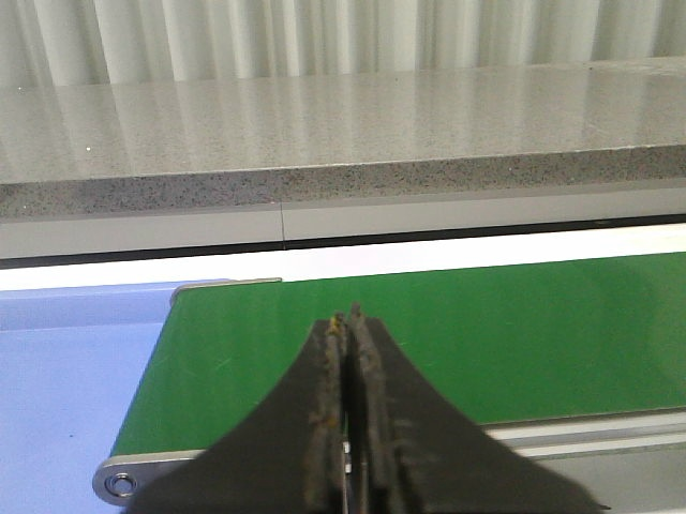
The range from the camera to the blue tray seen at x=64, y=374 is 40cm.
The range from the camera to the belt seen at x=482, y=332 is 32cm.
The range from the camera to pixel x=366, y=239 is 60cm.
The range from the camera to pixel x=516, y=321 is 33cm.
The range from the camera to pixel x=522, y=58 is 109cm.
The range from the camera to pixel x=303, y=65 is 106cm.
The belt seen at x=482, y=332 and the blue tray seen at x=64, y=374 are 31cm apart.
The camera sees pixel x=249, y=359 at a depth of 31cm.
